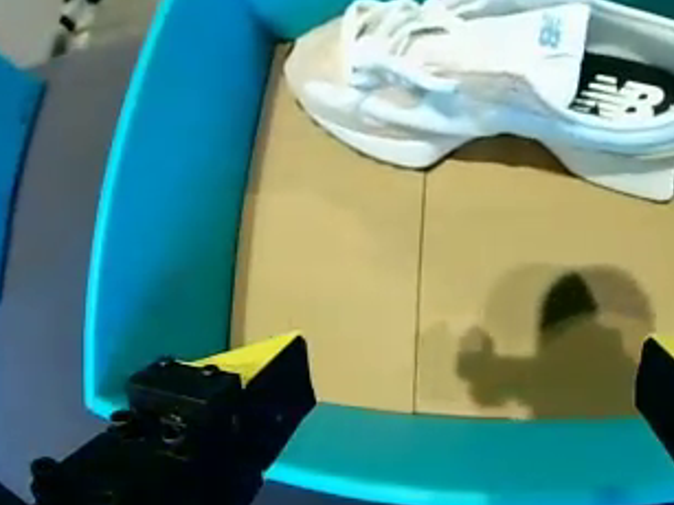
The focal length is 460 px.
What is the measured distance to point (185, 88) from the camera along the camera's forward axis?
284 millimetres

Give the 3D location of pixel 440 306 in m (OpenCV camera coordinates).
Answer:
(0.066, 0.036, 0.297)

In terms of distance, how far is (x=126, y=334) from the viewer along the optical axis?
9.91 inches

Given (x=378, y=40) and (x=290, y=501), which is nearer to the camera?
(x=378, y=40)

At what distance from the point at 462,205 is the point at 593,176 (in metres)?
0.091

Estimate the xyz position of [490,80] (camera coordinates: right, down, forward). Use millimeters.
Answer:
(70, -80, 196)

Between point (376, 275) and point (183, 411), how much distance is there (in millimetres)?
242

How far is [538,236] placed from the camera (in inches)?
11.01

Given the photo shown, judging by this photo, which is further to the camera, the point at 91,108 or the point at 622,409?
the point at 91,108

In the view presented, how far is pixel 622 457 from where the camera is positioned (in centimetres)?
16.9

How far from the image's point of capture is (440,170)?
310 millimetres

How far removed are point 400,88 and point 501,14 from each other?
71 mm

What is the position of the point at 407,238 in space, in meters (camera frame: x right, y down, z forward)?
(0.048, -0.010, 0.312)

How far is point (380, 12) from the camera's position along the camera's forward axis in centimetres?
24.6

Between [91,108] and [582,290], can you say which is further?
[91,108]

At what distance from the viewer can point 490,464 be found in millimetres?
188

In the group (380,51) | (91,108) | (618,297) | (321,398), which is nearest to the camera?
(380,51)

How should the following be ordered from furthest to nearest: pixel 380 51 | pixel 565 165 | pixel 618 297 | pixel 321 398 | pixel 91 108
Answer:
pixel 91 108 → pixel 321 398 → pixel 565 165 → pixel 618 297 → pixel 380 51

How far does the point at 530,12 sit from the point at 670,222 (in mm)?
170

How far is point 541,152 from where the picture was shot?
0.937ft

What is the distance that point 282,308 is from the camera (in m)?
0.338

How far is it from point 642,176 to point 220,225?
293 millimetres

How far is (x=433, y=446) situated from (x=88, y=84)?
0.537 meters
